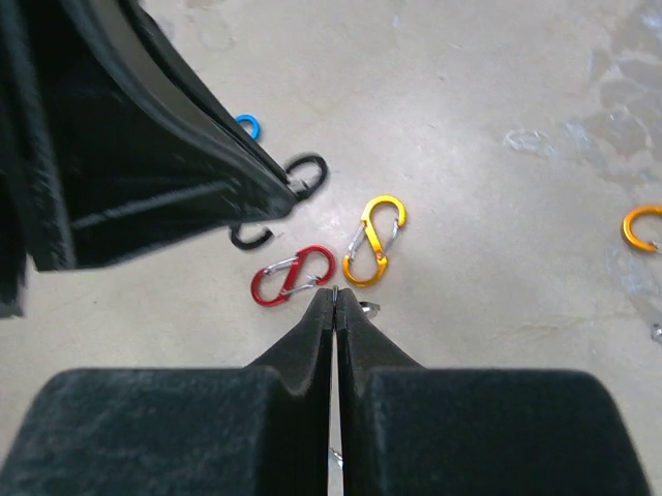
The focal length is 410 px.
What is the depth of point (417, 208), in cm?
21.8
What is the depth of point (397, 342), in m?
0.203
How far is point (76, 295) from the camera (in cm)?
27.2
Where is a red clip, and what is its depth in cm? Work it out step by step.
Pixel: (295, 262)
Opposite edges: (253, 295), (333, 257)
Apparent size = √((333 - 253)² + (295 - 257)²) = 89 px
True size ≈ 5.1 cm
Depth = focal length · true size / apparent size = 410 · 5.1 / 89 = 23.5 cm
